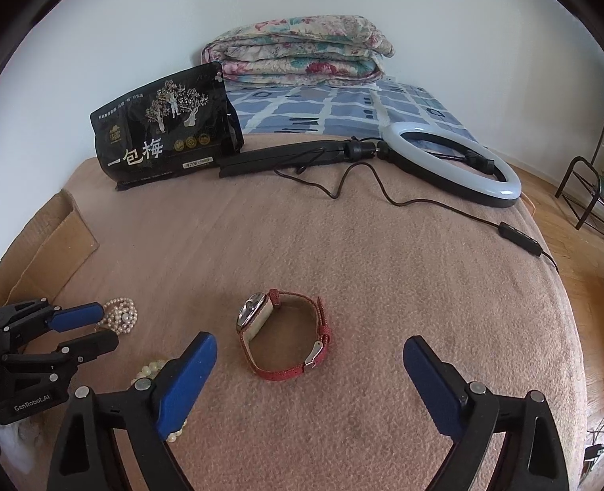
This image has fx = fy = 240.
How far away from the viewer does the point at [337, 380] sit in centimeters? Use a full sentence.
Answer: The point at [337, 380] has a depth from the camera of 13.1 cm.
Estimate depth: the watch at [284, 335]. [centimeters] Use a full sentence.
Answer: The picture puts the watch at [284, 335] at a depth of 15.4 cm.
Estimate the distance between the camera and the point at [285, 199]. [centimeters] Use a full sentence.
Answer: From the viewpoint of this photo, the point at [285, 199] is 25.8 cm away.
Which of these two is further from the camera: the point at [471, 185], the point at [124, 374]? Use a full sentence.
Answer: Comparing the point at [124, 374] and the point at [471, 185], the more distant object is the point at [471, 185].
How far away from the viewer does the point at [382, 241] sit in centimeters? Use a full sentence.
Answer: The camera is separated from the point at [382, 241] by 21.1 cm.
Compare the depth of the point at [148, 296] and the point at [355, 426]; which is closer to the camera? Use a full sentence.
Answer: When the point at [148, 296] and the point at [355, 426] are compared by distance to the camera, the closer is the point at [355, 426].
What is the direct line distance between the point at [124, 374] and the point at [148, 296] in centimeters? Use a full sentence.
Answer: The vector from the point at [124, 374] to the point at [148, 296] has a length of 7.3 cm.
